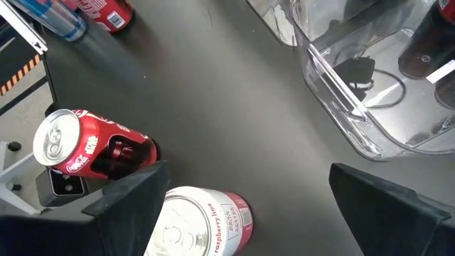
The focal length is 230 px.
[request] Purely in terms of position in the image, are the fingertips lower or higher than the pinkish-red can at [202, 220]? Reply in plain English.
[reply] The fingertips are higher in the image.
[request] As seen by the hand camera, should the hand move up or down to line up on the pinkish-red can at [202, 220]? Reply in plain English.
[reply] Aiming the end effector at the pinkish-red can at [202, 220] requires, in the camera image, a move down.
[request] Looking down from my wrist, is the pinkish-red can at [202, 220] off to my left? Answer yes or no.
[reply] yes
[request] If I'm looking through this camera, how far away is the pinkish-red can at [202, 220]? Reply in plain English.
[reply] As far as I can tell, the pinkish-red can at [202, 220] is 15.7 cm from the camera.
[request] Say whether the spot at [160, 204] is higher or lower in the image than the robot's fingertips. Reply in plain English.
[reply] The spot at [160, 204] is lower in the image.
